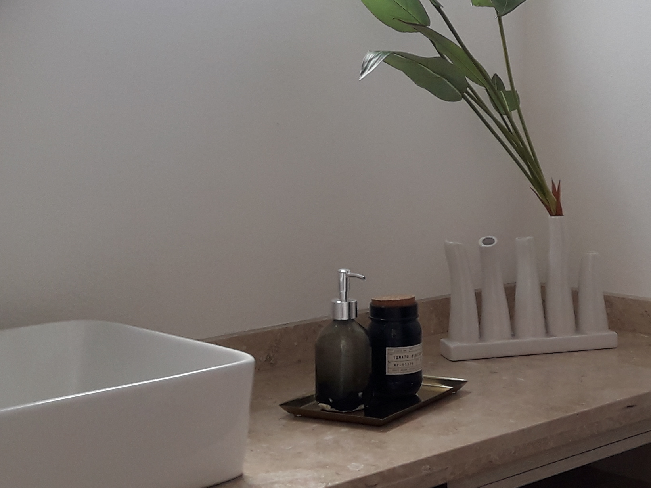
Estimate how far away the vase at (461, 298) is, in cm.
210.4
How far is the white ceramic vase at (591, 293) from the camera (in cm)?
217.2
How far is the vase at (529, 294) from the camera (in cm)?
213.8
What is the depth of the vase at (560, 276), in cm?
215.2
